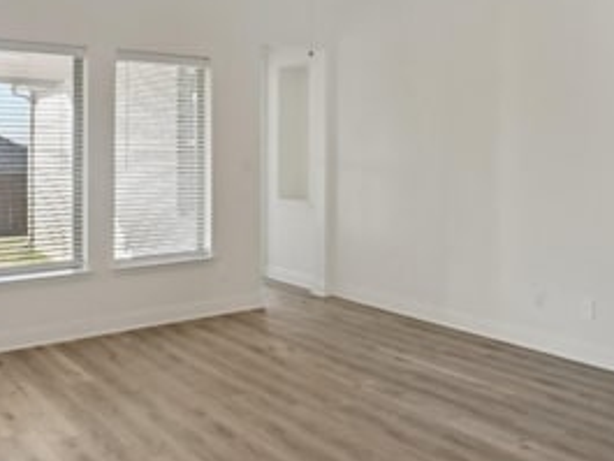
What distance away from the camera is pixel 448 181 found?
5677 millimetres

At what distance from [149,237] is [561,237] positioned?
336 centimetres

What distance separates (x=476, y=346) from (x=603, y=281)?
3.55 feet

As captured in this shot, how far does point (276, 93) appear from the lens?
7768 mm

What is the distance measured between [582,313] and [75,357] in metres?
3.58

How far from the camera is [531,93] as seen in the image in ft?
16.1

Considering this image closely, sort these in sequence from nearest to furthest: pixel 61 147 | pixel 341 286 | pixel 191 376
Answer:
pixel 191 376 → pixel 61 147 → pixel 341 286

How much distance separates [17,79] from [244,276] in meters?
2.58

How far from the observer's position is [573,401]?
404 centimetres

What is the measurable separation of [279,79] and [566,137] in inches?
153

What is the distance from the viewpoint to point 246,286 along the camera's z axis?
644 centimetres

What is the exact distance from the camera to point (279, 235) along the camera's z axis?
25.5ft

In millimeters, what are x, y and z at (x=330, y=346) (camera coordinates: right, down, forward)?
(185, 844, 5243)

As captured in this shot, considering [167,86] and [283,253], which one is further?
[283,253]

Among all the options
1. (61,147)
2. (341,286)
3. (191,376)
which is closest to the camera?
(191,376)

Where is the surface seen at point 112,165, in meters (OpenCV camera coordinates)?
(-1.57, -0.55, 5.58)

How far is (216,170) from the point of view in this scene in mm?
6163

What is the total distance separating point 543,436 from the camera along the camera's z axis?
3569 mm

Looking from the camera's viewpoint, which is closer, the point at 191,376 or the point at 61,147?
the point at 191,376

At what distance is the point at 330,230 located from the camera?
690cm

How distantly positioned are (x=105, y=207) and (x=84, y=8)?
62.8 inches

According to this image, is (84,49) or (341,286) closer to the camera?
(84,49)

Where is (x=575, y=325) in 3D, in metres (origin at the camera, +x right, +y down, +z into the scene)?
(1.91, 0.65, 4.83)
